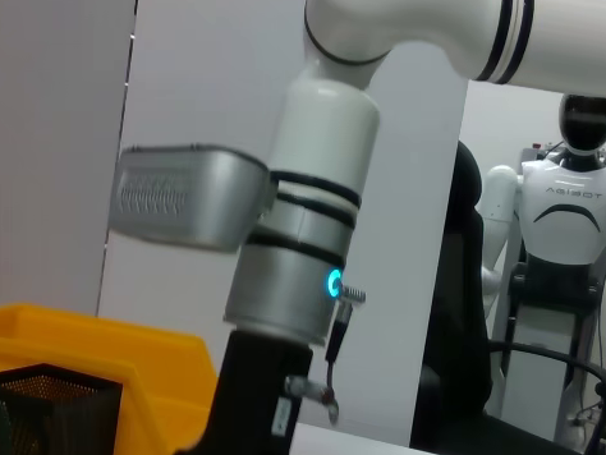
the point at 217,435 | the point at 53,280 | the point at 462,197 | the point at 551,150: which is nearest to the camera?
the point at 217,435

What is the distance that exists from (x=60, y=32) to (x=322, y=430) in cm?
50.7

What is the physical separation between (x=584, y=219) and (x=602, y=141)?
0.24 meters

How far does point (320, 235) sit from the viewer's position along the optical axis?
426 mm

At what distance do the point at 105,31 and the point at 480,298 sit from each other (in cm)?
142.4

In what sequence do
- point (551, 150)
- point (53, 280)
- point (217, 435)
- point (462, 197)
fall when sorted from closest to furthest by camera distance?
point (217, 435), point (53, 280), point (462, 197), point (551, 150)

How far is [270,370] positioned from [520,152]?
2437mm

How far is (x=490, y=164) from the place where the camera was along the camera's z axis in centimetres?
272.2

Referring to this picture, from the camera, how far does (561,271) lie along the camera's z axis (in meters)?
2.44

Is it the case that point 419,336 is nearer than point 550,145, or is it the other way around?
point 419,336

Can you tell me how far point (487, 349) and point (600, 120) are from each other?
0.71 m

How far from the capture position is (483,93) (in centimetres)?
271.2

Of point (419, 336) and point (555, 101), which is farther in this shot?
point (555, 101)

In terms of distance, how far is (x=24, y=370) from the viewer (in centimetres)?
54.1

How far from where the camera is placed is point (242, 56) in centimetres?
91.9

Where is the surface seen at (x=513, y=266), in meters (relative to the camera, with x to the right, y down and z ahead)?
(0.681, 0.127, 2.541)

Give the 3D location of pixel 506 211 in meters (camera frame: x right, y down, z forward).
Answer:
(0.630, -0.049, 2.433)

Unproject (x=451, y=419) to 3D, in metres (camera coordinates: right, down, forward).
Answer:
(0.380, 0.492, 1.984)

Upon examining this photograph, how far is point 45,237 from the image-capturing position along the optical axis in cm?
82.9

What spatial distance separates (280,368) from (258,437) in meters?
0.04

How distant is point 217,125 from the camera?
0.93m

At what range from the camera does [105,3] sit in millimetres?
879
